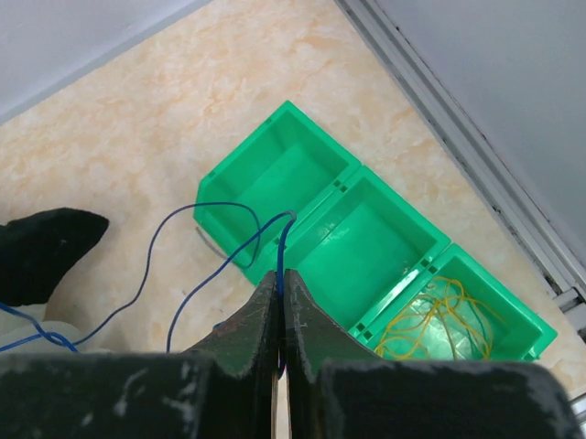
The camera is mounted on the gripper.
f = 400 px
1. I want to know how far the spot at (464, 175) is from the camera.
approx. 485 mm
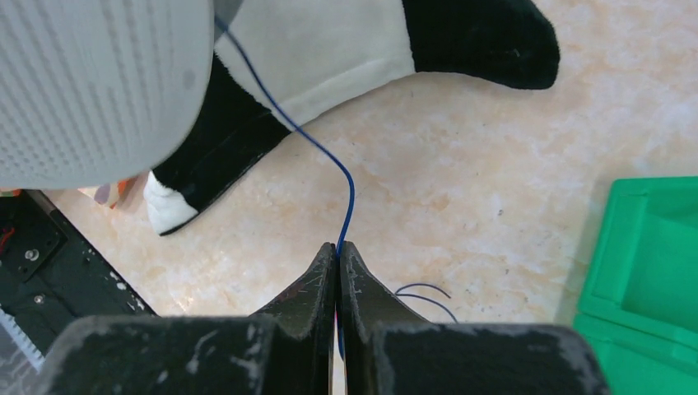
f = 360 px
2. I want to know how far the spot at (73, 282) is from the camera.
approx. 408 mm
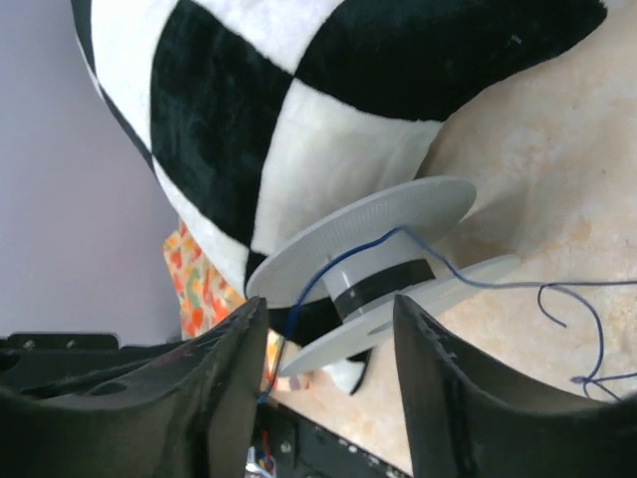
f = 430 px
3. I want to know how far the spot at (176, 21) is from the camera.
approx. 358 mm
